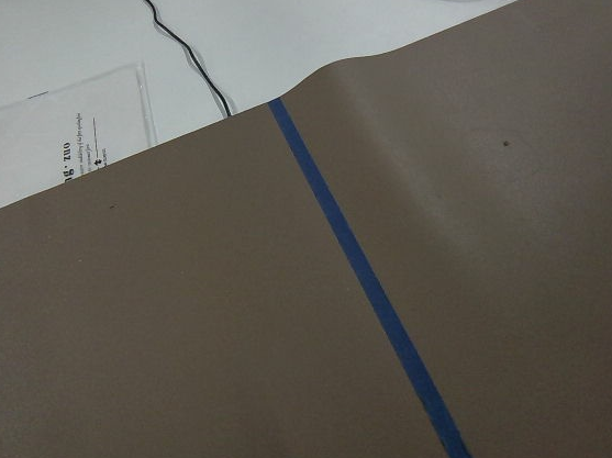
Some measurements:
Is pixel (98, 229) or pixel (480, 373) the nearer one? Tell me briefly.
Pixel (480, 373), I think.
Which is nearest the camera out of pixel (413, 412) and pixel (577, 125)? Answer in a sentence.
Pixel (413, 412) is closest.
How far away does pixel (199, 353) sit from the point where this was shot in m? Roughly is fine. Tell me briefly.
Looks like 0.29 m.
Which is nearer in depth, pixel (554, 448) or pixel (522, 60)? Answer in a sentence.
That's pixel (554, 448).
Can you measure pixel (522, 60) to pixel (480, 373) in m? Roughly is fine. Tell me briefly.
Straight line: 0.23 m.
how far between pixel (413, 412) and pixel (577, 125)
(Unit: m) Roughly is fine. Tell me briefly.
Looks like 0.21 m.
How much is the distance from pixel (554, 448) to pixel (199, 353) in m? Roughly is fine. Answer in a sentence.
My estimate is 0.18 m.
